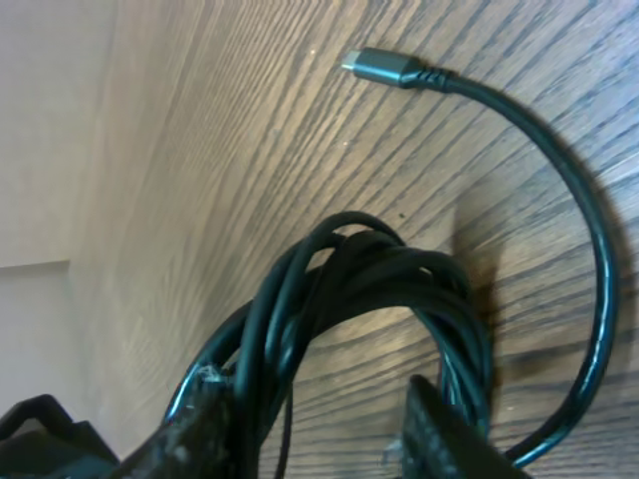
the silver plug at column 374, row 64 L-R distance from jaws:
Right 1.4 centimeters
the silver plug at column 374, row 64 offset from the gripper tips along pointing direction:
9.0 centimeters
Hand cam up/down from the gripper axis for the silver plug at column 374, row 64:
Up
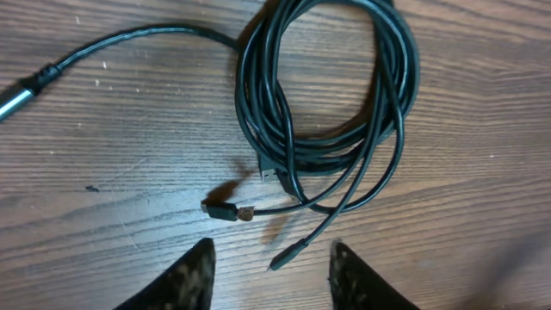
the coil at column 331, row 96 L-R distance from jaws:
Right 3.6 centimeters
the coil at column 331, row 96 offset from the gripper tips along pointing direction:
10.8 centimeters
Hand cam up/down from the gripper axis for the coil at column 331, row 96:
Up
